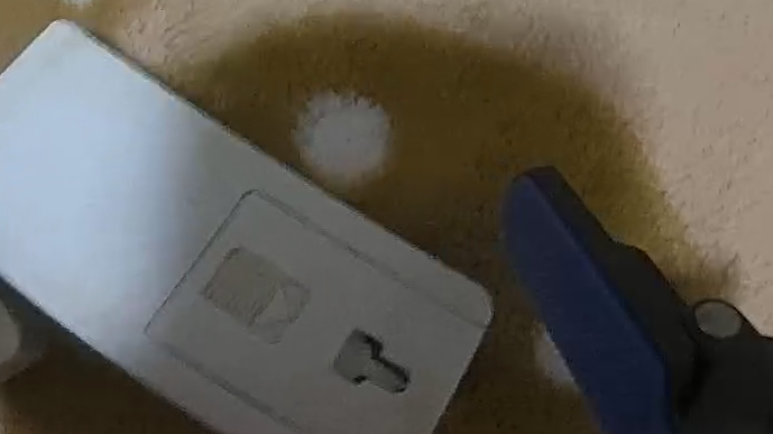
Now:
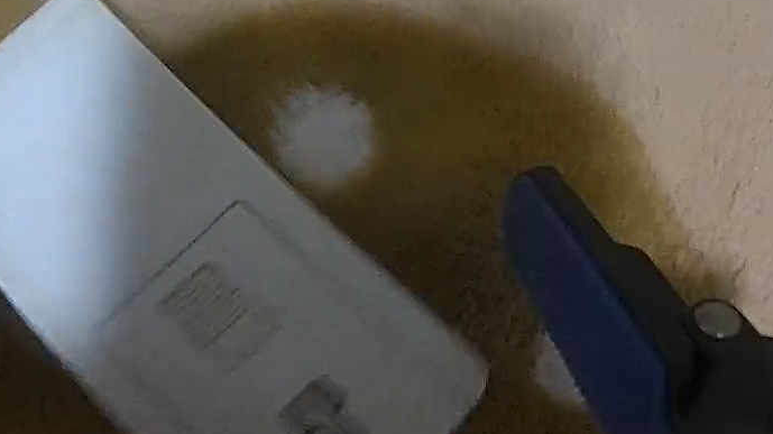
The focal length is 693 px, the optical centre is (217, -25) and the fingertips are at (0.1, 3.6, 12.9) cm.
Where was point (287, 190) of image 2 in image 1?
[309, 186]
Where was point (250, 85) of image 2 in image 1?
[273, 93]
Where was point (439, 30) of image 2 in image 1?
[448, 40]
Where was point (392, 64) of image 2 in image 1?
[404, 72]
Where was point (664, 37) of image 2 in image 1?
[664, 41]
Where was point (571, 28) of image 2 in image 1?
[574, 35]
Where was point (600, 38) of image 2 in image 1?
[601, 44]
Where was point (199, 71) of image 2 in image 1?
[225, 80]
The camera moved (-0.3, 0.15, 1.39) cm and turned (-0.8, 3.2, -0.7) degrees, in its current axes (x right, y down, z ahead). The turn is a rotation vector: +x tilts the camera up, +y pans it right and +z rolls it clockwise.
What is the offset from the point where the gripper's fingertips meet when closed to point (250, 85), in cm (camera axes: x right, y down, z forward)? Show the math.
In image 1: (273, 93)
Lens distortion: small
With the camera's turn undone = (273, 93) rotated by (0.8, -3.2, 0.7) degrees = (233, 83)
Parallax in x = 233 - 250 = -17 px
Pixels from centre = 233 - 217 = 16 px
Depth = (focal length * move right - pixels from centre * move ahead) / parallax = (693 * (-0.3) - 16 * 1.39) / (-17) = (-207.9 - 22.24) / (-17) = -230.14 / (-17) = 13.5 cm
Right of the camera = (x - centre x) * depth / focal length = (250 - 217) * 13.5 / 693 = 0.6 cm
Down from the camera = (y - centre y) * depth / focal length = (85 - (-25)) * 13.5 / 693 = 2.1 cm
From the fingertips = (right, down, depth) - fingertips = (0.6, 2.1, 13.5) - (0.1, 3.6, 12.9) = (0.5, -1.5, 0.6) cm
If I closed now, would that point be between the fingertips? maybe
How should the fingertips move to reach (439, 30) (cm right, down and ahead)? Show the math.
In image 1: (448, 40)
Lens distortion: small
With the camera's turn undone = (448, 40) rotated by (0.8, -3.2, 0.7) degrees = (405, 32)
Parallax in x = 405 - 439 = -34 px
Pixels from centre = 405 - 217 = 188 px
Depth = (focal length * move right - pixels from centre * move ahead) / parallax = (693 * (-0.3) - 188 * 1.39) / (-34) = (-207.9 - 261.32) / (-34) = -469.22 / (-34) = 13.8 cm
Right of the camera: about 4.6 cm
Down from the camera: about 1.2 cm
From the fingertips = (right, down, depth) - fingertips = (4.6, 1.2, 13.8) - (0.1, 3.6, 12.9) = (4.5, -2.4, 0.9) cm
If I closed now, would that point be between the fingertips? no
